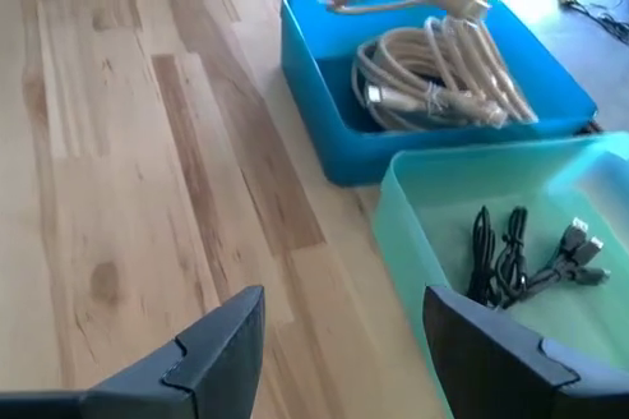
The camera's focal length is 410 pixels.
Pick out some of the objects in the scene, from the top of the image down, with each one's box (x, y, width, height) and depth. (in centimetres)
blue plastic bin: [282, 0, 314, 185]; 40.2 cm
beige coiled cable: [352, 17, 185, 113]; 35.3 cm
black USB cable: [466, 206, 34, 101]; 30.0 cm
black USB cable: [501, 218, 109, 91]; 33.0 cm

